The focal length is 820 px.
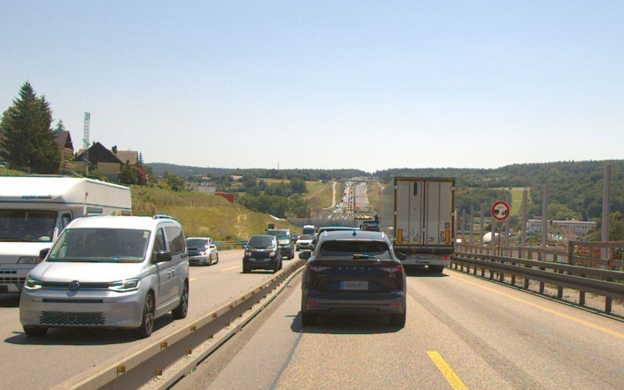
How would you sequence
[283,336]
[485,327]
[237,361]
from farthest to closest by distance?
[485,327] > [283,336] > [237,361]

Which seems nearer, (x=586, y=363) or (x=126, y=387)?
(x=126, y=387)

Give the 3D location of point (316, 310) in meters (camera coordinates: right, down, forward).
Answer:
(0.06, 1.76, 13.16)

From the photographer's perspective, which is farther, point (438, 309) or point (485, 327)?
point (438, 309)

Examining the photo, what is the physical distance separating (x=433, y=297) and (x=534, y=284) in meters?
7.51

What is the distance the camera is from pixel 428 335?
1277 centimetres

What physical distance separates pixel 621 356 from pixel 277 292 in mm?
11343

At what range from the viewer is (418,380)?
28.8ft

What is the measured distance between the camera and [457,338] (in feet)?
40.5

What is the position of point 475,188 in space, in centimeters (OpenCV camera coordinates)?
(689, -29, 3429)

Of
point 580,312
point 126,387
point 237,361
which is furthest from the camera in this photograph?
point 580,312

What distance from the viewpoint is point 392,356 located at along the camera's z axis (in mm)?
10446

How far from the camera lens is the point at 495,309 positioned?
17665 mm

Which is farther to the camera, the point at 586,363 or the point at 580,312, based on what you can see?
the point at 580,312

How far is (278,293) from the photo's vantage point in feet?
71.1

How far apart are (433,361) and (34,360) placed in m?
4.81

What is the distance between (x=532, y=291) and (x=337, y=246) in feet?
39.3

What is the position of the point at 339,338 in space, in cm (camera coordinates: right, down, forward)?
(42, 207, 1229)

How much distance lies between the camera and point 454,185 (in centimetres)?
3413

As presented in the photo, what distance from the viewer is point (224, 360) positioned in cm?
1001

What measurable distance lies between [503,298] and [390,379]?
12734 millimetres

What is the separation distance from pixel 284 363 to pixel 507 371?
2667 mm

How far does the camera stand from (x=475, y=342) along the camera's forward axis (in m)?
12.1
